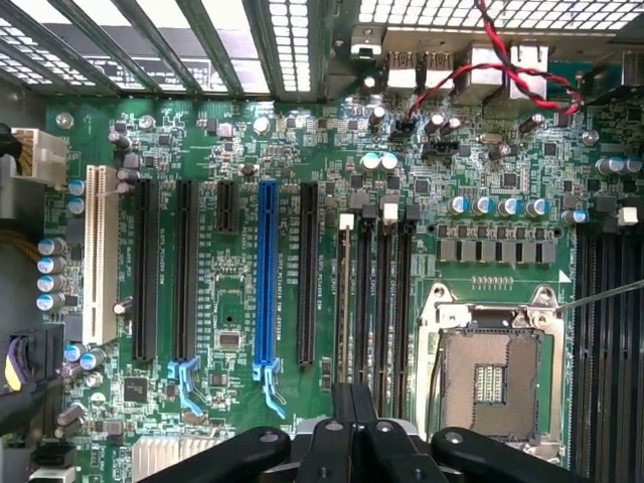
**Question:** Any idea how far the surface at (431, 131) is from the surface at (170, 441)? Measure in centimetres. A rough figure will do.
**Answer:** 21 cm

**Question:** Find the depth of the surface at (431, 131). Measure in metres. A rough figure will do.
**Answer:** 0.20 m

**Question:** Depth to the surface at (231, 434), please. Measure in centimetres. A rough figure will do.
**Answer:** 20 cm

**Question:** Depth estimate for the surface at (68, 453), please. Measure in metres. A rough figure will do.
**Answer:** 0.20 m

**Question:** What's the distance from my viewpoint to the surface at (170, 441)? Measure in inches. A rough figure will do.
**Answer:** 8 in

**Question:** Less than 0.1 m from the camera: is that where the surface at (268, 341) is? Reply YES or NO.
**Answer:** NO

